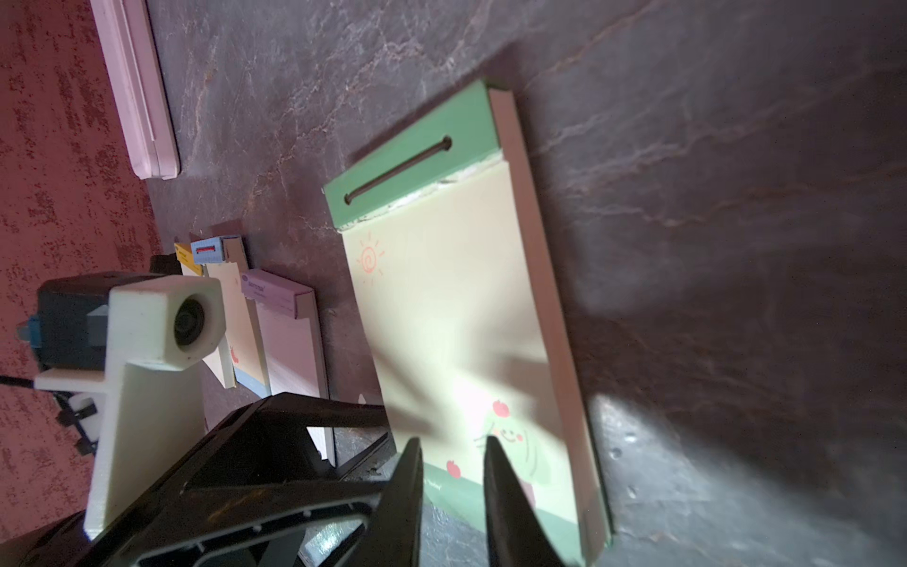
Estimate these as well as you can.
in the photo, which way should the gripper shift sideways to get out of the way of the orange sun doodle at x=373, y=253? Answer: right
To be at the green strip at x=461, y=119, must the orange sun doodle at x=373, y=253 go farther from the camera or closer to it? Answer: closer
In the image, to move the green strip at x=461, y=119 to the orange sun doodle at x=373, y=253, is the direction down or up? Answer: down
